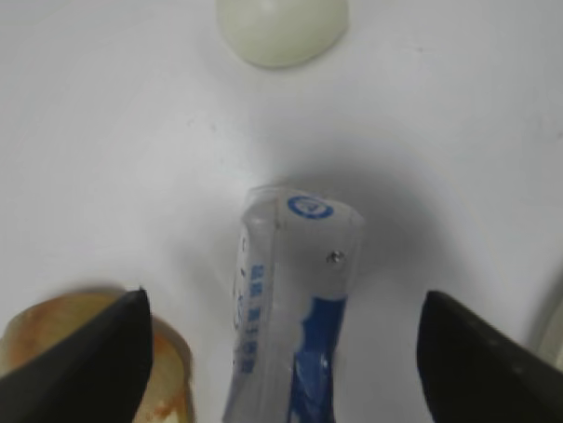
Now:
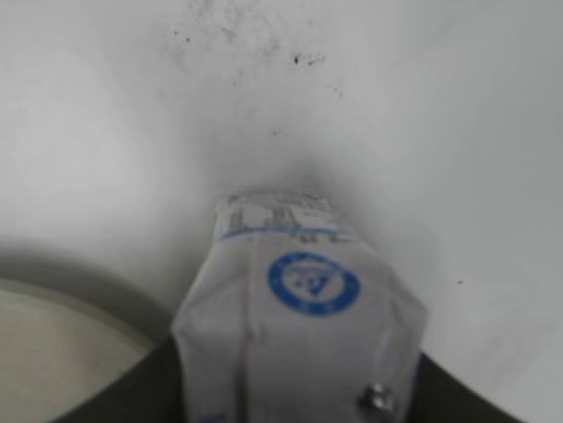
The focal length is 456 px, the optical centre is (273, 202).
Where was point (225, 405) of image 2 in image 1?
moved
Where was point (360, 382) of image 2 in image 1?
on the gripper
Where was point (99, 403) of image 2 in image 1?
on the gripper
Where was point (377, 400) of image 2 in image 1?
on the gripper
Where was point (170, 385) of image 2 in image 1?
on the gripper
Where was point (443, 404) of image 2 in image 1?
on the gripper
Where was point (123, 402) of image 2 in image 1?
on the gripper
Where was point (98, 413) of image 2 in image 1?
on the gripper
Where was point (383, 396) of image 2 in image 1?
on the gripper
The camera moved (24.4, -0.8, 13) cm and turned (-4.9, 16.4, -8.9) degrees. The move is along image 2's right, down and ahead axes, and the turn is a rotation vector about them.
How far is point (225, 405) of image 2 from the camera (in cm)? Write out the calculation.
Same point in image 1: it moved, so can't triangulate
Estimated depth ≈ 7.4 cm
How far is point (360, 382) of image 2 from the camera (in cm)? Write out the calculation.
Same point in image 1: it moves with the camera, so can't triangulate
Estimated depth ≈ 7.6 cm
